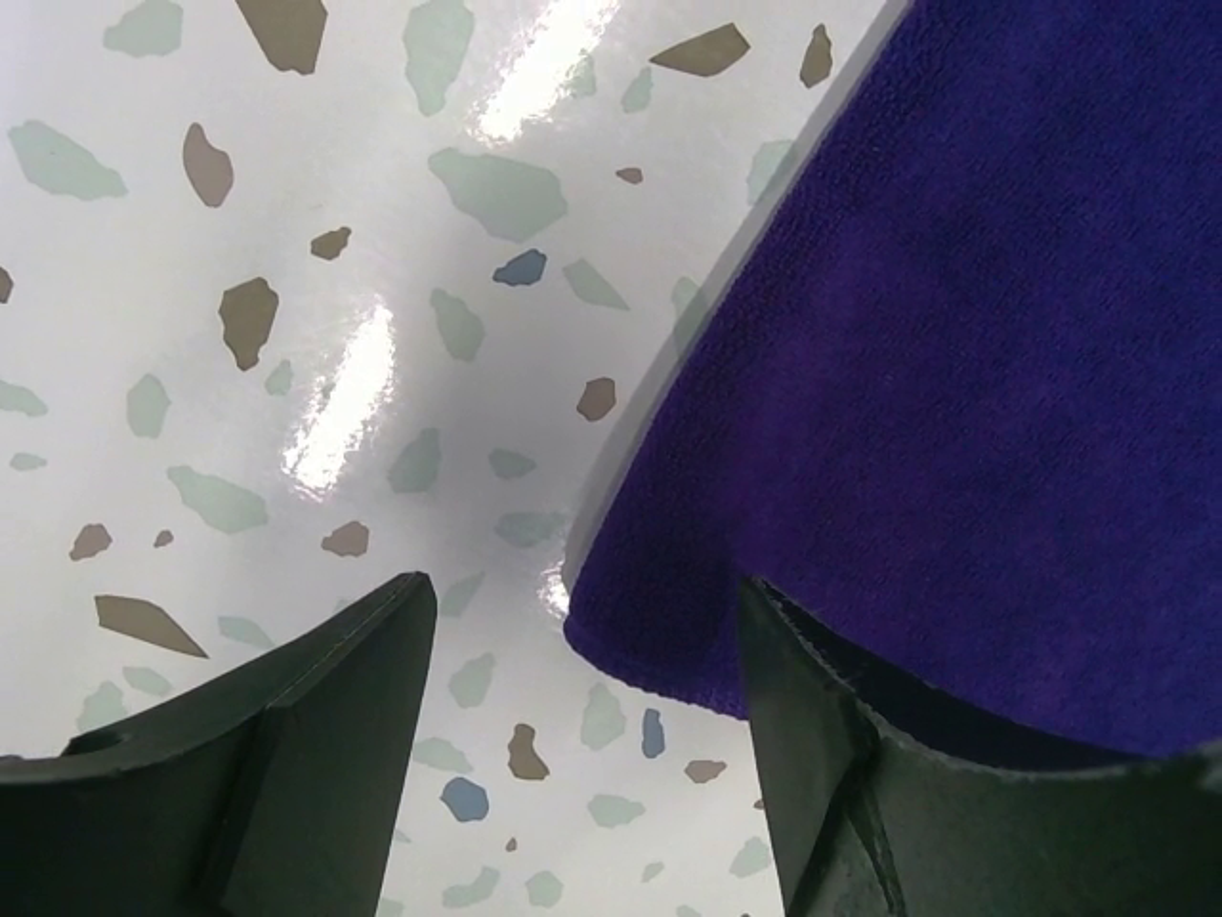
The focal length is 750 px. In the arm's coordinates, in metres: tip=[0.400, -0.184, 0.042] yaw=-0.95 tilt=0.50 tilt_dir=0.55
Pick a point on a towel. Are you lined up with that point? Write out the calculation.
Towel: pixel (936, 421)
Where the gripper would land: (582, 528)
Gap right in the image ≈ 0.078 m
Gap up in the image ≈ 0.028 m
Image right, in the arm's axes = (cos(yaw), sin(yaw)) = (cos(-0.95), sin(-0.95)) = (0.582, -0.813)
Image up, in the arm's axes = (-sin(yaw), cos(yaw)) = (0.813, 0.582)
Move = gap right * image right + gap up * image up = 0.078 * (0.582, -0.813) + 0.028 * (0.813, 0.582) = (0.068, -0.047) m
New position = tip + move = (0.400, -0.184) + (0.068, -0.047) = (0.468, -0.231) m
Length of the move = sqrt(0.068^2 + (-0.047)^2) = 0.083 m
Lined up (within 0.02 m)? 0.083 >= 0.02, so no
